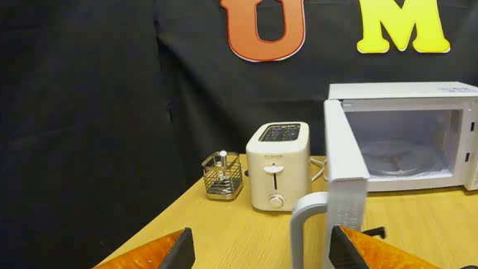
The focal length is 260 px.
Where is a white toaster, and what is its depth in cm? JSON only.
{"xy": [276, 147], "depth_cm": 47.0}
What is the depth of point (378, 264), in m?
0.097
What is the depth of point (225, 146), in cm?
90.9
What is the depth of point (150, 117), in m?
0.806
